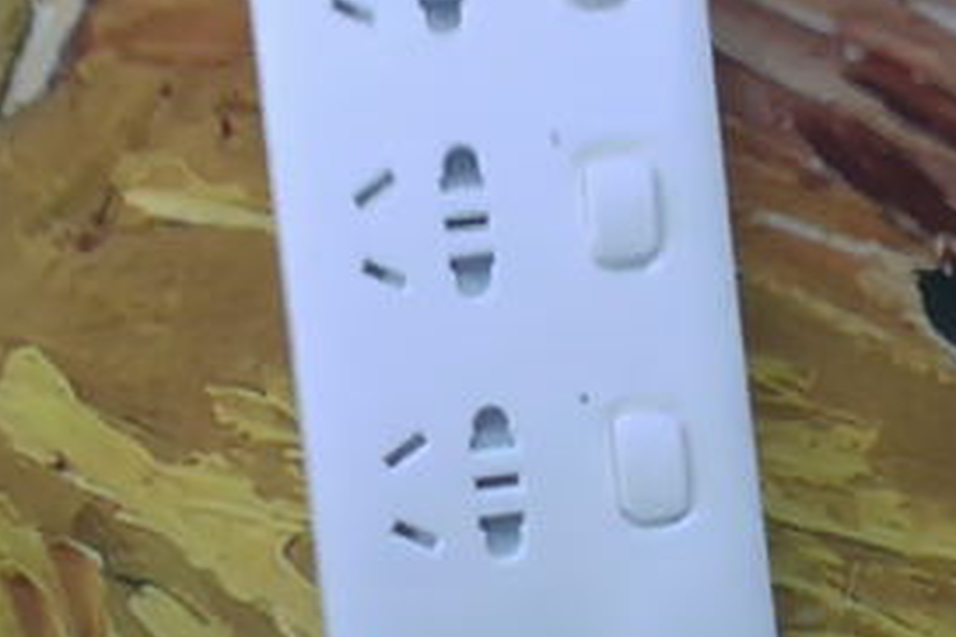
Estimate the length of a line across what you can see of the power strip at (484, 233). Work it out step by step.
True span ≈ 7.1 cm
Edges: (282, 256), (728, 207)
Span in pixels = √((728 − 282)² + (256 − 207)²) = 449 px
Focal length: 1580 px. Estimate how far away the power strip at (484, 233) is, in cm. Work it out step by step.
Distance from the camera = focal length × true span / span in pixels = 1580 × 7.1 / 449 = 25.0 cm
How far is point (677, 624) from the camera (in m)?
0.25
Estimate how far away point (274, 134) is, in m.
0.25
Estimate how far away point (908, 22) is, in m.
0.28
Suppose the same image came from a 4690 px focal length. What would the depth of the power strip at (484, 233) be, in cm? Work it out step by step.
Distance from the camera = focal length × true span / span in pixels = 4690 × 7.1 / 449 = 74.2 cm
